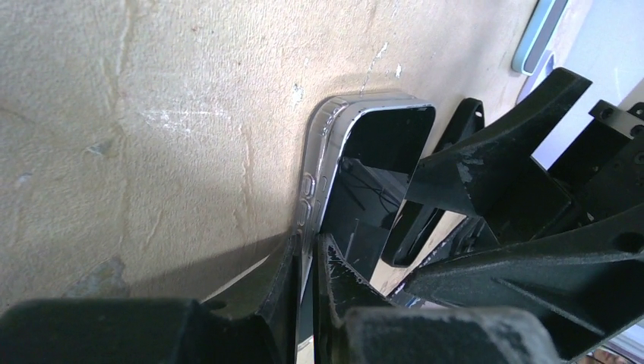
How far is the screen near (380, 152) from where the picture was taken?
5.8 in
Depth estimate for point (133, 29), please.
2.8 in
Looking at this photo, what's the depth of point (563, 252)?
4.8 in
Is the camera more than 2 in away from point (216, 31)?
yes
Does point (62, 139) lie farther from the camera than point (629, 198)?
no
